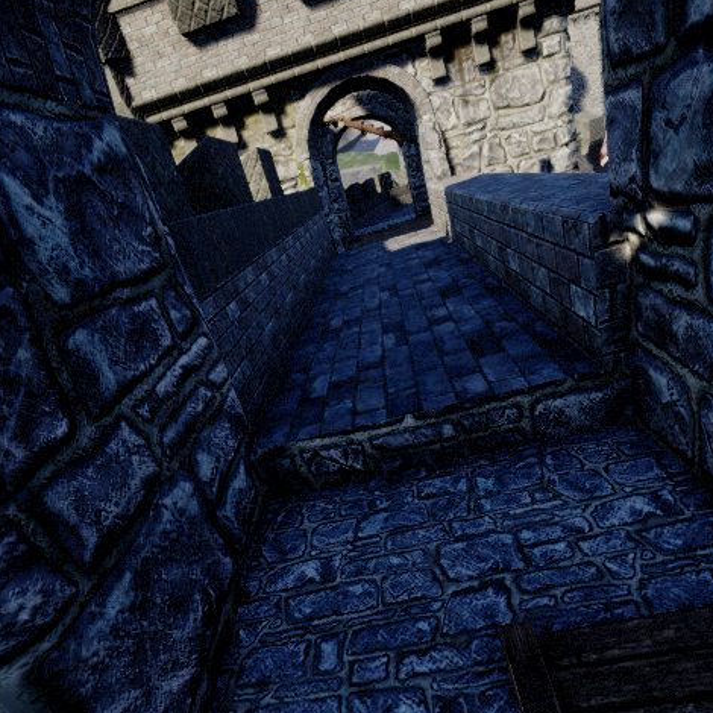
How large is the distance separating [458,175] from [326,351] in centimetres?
830

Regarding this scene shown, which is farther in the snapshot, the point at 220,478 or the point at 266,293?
the point at 266,293

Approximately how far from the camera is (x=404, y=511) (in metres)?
3.23

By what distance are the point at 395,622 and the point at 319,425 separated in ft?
5.50

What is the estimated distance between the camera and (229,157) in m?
7.72

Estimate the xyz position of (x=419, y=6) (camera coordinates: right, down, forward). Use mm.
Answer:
(1323, -7220, 10790)

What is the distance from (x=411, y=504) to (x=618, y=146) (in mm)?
2530

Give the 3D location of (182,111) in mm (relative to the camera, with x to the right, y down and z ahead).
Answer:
(-3968, -5537, 11706)

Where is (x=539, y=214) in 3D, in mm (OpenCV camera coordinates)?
(1479, -1125, 4018)

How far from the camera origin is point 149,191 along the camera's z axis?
10.4 ft

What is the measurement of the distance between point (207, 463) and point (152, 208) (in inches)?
63.9

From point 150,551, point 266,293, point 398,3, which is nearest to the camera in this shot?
point 150,551

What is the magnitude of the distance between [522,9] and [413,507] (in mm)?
11724

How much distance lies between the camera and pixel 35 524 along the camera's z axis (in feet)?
5.29

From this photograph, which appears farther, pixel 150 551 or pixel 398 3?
pixel 398 3

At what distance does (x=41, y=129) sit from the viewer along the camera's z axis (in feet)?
7.47

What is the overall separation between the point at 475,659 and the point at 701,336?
193cm

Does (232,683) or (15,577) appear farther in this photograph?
(232,683)

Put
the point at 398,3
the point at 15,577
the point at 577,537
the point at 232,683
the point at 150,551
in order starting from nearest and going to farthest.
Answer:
1. the point at 15,577
2. the point at 150,551
3. the point at 232,683
4. the point at 577,537
5. the point at 398,3

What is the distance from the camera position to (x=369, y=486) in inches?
142

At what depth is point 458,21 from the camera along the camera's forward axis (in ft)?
36.0

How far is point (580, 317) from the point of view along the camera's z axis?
11.7ft

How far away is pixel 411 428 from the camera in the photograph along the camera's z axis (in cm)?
354
